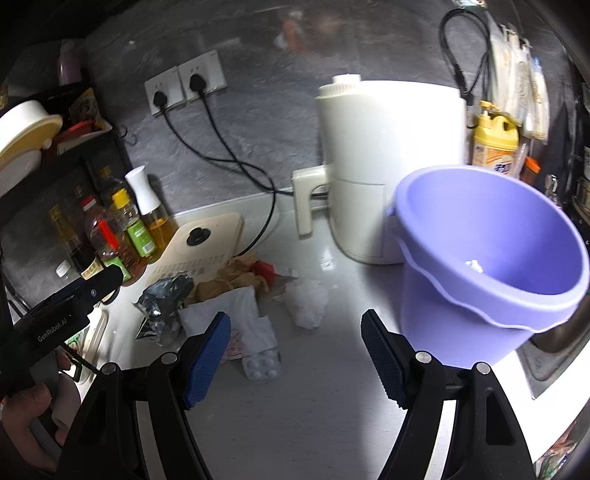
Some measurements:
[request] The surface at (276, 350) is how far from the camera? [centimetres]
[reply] 23.6
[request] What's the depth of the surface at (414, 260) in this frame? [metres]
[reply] 0.129
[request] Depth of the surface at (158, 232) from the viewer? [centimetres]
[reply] 45.8
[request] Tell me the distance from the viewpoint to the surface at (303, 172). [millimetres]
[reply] 329
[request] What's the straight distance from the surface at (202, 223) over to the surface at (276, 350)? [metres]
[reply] 0.368
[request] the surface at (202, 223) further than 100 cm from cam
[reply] Nope
